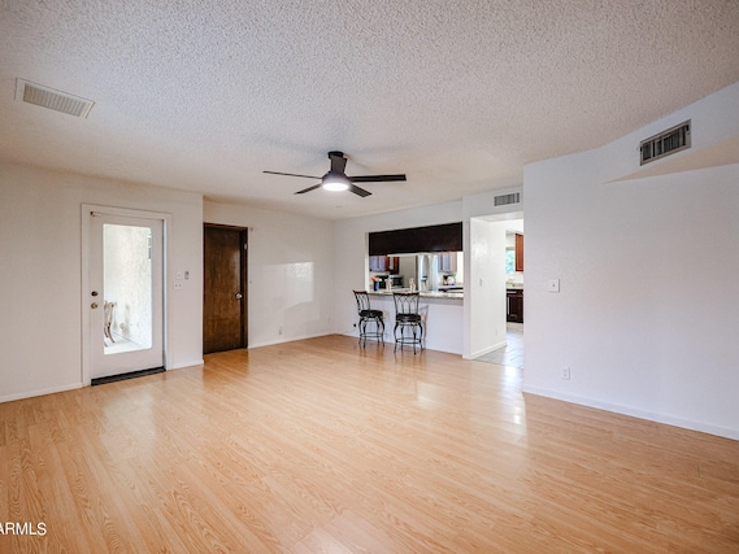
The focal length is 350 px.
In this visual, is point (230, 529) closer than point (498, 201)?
Yes

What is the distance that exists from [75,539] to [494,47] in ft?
10.6

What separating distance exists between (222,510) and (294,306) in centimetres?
496

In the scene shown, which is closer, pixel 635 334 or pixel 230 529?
pixel 230 529

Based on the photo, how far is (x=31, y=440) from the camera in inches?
107

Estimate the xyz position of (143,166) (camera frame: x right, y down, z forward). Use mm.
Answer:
(-2424, -1183, 3722)

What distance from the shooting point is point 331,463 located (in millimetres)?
2403

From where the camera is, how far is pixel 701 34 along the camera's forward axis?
67.3 inches

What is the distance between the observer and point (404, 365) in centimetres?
496

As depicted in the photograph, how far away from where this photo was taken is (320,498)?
6.64ft

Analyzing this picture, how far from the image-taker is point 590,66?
1.98 m

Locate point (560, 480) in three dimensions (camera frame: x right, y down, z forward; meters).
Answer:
(1.20, 1.28, 2.19)

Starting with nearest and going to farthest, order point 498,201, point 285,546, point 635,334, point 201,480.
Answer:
point 285,546
point 201,480
point 635,334
point 498,201

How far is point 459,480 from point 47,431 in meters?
3.31

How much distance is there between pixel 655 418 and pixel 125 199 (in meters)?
6.11

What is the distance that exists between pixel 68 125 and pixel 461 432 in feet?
13.0

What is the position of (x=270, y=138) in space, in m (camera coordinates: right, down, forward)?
(-0.85, -1.19, 2.98)

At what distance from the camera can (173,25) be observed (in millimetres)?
1623

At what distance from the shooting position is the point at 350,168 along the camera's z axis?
12.5 feet

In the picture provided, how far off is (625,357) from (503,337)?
117 inches

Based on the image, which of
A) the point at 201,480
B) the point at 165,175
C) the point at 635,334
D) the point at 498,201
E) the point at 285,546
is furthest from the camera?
the point at 498,201

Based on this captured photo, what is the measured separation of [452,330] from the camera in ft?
18.8

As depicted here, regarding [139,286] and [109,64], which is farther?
[139,286]
